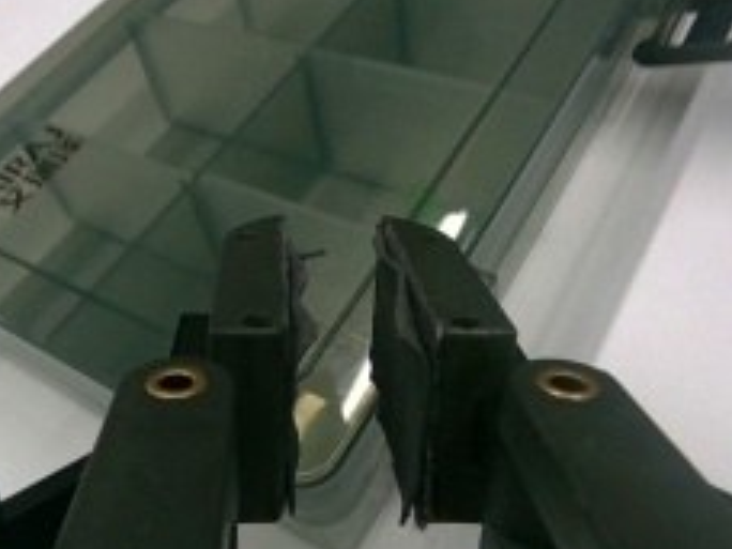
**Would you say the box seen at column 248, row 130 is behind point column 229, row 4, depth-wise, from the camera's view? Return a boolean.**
False

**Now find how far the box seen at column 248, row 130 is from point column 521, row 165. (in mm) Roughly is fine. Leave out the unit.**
65

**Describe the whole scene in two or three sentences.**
A transparent plastic case divided into compartments rests on a white surface. Two black gripper fingers with ragged dark padding reach in from the bottom of the view, near one corner of the case. Some dark lettering shows on the case at the left, and part of a black object is visible at the top right.

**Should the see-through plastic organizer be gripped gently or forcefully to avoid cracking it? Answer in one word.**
Gently

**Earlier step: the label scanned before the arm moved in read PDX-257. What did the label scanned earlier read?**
The label scanned earlier read PDX-257.

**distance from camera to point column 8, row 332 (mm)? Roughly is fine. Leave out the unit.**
139

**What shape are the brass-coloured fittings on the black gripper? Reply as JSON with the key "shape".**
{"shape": "round"}

